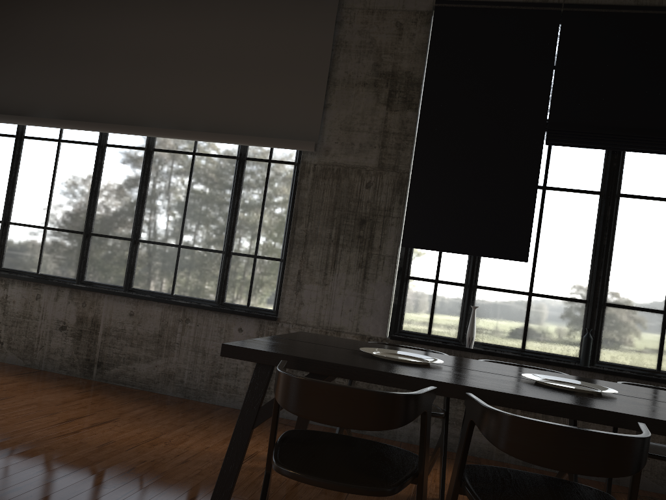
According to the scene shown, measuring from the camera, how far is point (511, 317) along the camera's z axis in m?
5.56

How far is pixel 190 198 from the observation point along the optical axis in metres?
6.36

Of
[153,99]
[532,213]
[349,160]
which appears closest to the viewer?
[532,213]

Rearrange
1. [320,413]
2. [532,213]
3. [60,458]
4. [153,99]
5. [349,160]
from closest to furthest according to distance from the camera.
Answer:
1. [320,413]
2. [60,458]
3. [532,213]
4. [349,160]
5. [153,99]

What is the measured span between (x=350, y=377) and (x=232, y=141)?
382cm

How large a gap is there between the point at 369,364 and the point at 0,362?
5.36m

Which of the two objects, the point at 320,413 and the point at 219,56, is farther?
the point at 219,56

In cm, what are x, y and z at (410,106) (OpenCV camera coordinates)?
(78, -163, 580)

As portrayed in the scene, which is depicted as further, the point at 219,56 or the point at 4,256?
the point at 4,256

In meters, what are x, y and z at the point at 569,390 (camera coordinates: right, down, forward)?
(1.31, 0.68, 3.20)

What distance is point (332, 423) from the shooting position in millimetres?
2367

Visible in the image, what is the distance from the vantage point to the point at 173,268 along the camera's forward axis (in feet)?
20.8

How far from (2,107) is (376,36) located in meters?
4.44

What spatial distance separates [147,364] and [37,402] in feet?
4.20

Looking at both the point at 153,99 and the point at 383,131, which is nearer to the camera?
the point at 383,131

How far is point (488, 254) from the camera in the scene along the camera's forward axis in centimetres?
556

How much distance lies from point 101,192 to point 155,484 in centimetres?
402

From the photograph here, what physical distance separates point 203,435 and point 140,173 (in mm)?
3165

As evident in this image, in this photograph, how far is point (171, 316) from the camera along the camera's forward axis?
6201 mm

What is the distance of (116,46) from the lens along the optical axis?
652 cm

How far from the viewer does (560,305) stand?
5472 mm

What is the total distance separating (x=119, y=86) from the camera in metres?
6.48

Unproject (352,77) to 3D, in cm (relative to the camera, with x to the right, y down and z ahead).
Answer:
(20, -197, 595)
